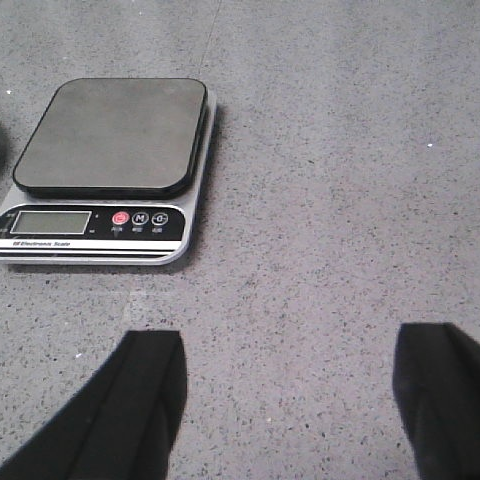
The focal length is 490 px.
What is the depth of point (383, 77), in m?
0.510
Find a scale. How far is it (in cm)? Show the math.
Pixel: (109, 169)
Opposite edges: (14, 170), (203, 172)
Span in the image = √((203 - 14)² + (172 - 170)²) = 189 px
Physical span ≈ 14.2 cm
Distance = focal length · physical span / span in the image = 490 · 14.2 / 189 = 36.8 cm
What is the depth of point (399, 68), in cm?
52.1
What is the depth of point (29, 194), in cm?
37.8
